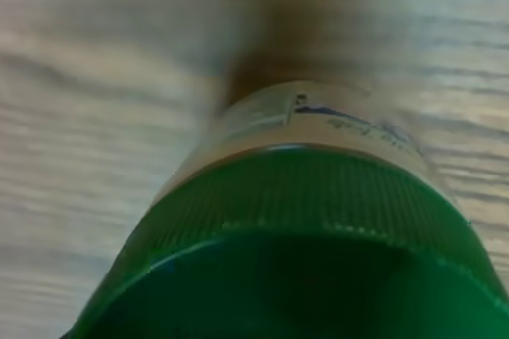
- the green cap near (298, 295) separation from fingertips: 0.04 metres
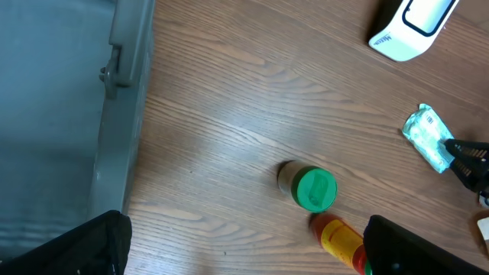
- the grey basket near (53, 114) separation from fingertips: 0.39 metres
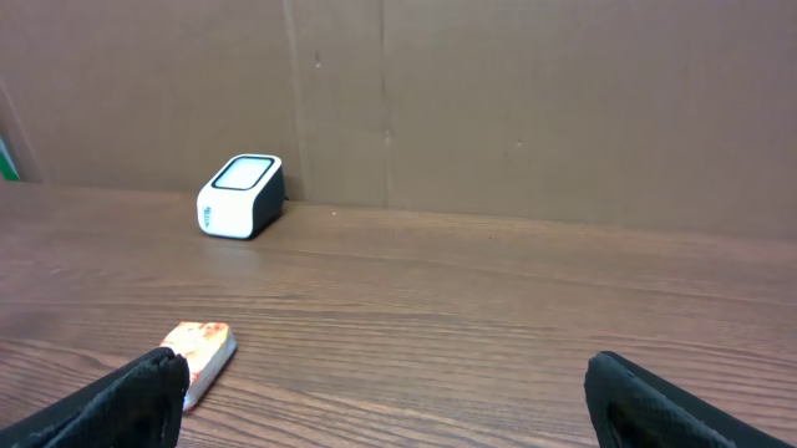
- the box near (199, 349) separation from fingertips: 0.29 metres
